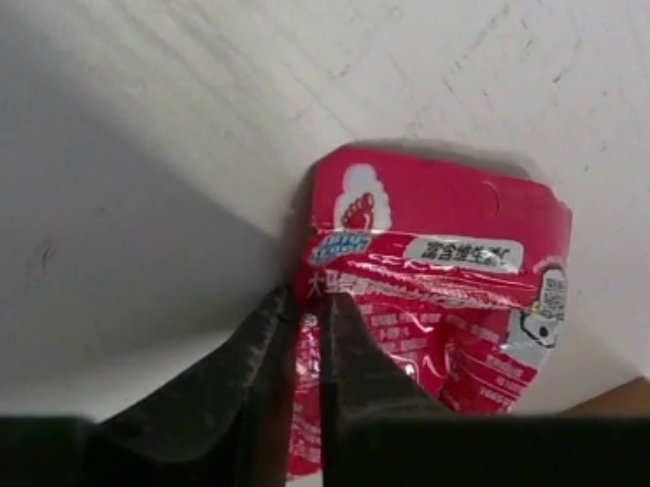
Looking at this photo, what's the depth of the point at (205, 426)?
Roughly 77mm.

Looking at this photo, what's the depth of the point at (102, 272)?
Roughly 118mm.

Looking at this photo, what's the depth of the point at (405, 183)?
Roughly 141mm.

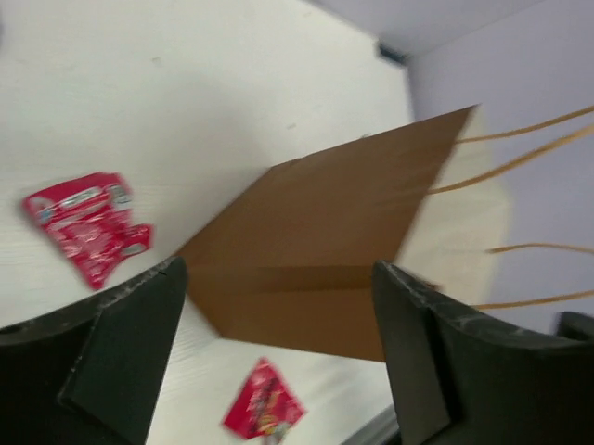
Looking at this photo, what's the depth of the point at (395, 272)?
Roughly 123mm.

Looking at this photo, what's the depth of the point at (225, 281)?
Roughly 317mm.

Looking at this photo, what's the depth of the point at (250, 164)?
Roughly 473mm.

